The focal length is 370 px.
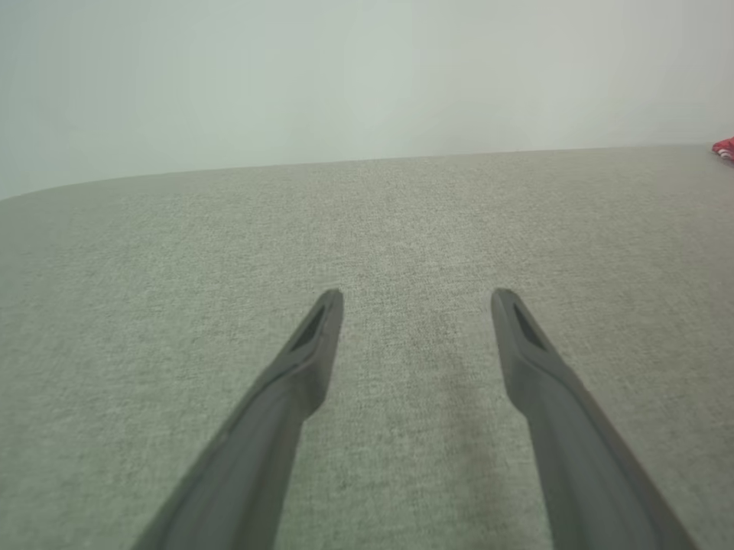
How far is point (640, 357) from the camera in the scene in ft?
0.440

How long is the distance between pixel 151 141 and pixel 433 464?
0.524 metres

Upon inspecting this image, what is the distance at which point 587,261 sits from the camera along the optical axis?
0.594 feet

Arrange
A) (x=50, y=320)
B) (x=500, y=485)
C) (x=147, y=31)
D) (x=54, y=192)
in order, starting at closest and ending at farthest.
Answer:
(x=500, y=485)
(x=50, y=320)
(x=54, y=192)
(x=147, y=31)

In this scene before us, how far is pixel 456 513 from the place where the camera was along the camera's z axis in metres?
0.103

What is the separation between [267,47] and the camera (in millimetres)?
441

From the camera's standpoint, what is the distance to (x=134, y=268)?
21.4 centimetres

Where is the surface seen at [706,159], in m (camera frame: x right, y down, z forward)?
(0.312, -0.109, 0.302)

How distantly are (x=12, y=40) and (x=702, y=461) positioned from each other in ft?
2.174

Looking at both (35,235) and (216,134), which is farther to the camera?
(216,134)

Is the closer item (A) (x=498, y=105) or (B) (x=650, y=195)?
(B) (x=650, y=195)

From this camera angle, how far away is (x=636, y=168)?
11.25 inches

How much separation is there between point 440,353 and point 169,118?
479 mm

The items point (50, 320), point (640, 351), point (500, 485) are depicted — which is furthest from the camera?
point (50, 320)

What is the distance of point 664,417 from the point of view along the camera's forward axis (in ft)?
0.379

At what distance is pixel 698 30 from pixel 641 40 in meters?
0.086

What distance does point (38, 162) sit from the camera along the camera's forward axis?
0.496 metres

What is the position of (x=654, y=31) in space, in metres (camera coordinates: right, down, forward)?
(0.374, -0.322, 0.439)

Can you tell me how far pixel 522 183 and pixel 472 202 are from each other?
5.5 cm

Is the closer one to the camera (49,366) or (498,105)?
(49,366)

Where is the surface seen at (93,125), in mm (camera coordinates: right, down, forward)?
(-325, -178, 477)

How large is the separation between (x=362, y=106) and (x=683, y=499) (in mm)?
488

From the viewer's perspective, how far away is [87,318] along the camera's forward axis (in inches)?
7.26
